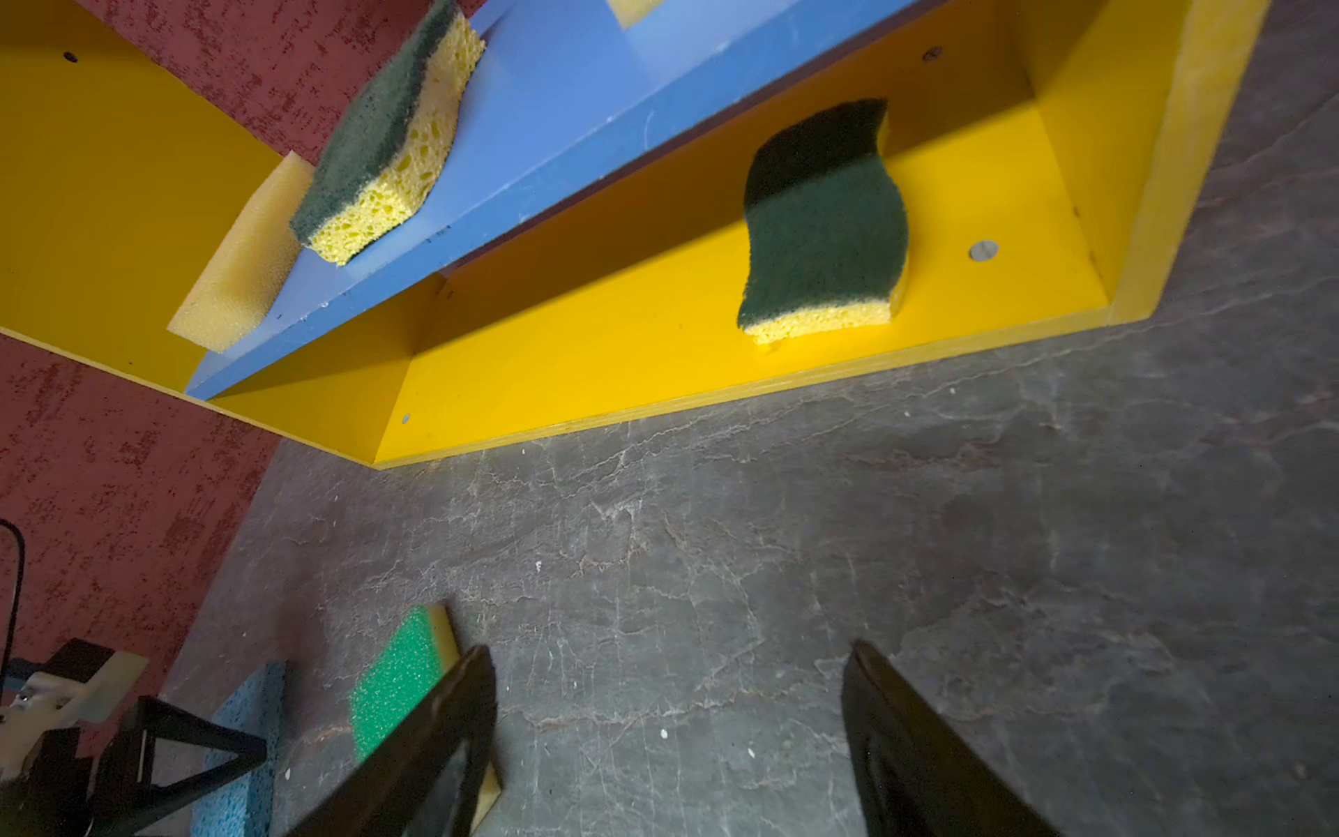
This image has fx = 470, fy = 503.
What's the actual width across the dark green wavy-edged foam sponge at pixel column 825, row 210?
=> About 6.7 centimeters across.
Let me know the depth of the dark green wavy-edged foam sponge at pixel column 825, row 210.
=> Roughly 20.9 centimeters.
